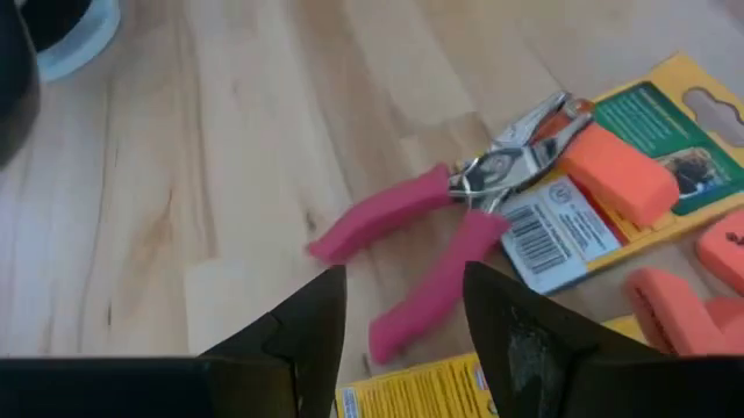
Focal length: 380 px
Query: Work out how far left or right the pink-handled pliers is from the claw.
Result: 3.5 centimetres right.
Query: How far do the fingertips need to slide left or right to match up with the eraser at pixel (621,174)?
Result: 8.9 centimetres right.
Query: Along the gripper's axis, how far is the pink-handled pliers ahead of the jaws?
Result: 5.6 centimetres.
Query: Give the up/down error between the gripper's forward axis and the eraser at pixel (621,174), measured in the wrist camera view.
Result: 1.9 centimetres up.
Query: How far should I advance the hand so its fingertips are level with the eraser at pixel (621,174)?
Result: 5.0 centimetres.
